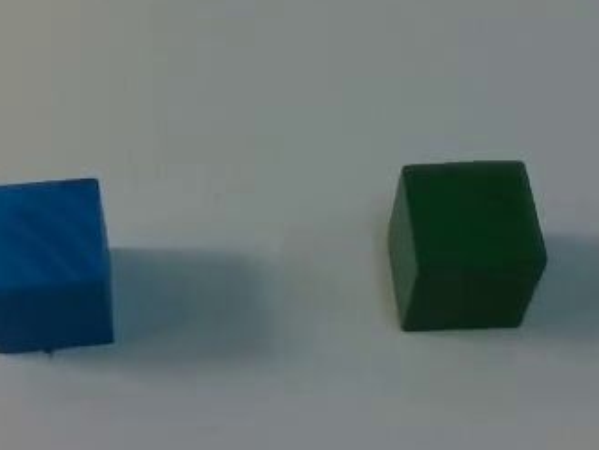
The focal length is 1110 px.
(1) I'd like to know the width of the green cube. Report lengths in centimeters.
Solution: 6.4 cm.
